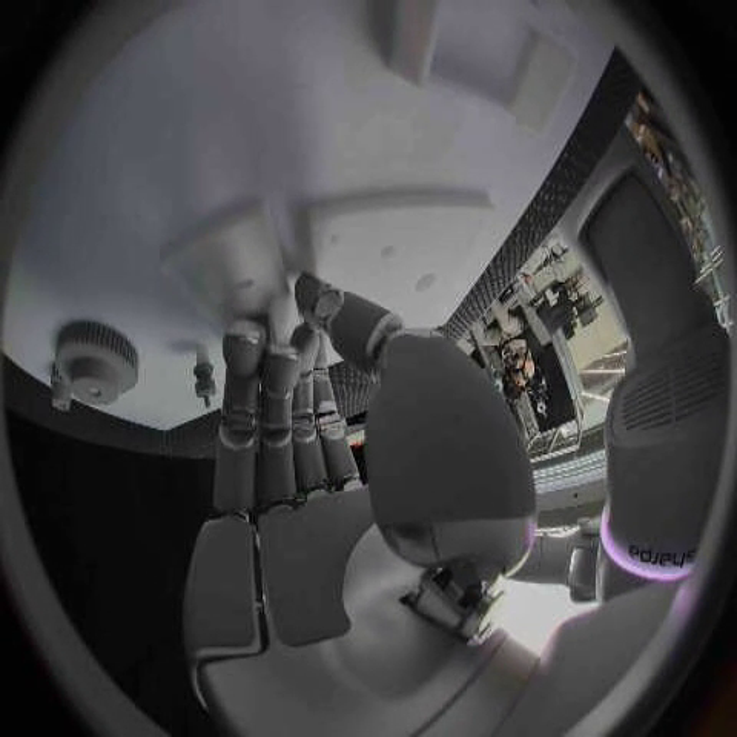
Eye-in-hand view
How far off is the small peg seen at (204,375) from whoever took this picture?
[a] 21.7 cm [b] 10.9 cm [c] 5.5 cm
b
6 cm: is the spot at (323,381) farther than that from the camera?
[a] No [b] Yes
b
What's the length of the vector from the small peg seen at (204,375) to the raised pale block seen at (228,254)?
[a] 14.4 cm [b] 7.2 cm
b
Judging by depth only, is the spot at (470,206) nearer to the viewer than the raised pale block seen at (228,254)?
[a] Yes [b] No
b
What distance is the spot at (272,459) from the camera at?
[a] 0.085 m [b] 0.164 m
a
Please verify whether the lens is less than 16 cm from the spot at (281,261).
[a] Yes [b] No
a
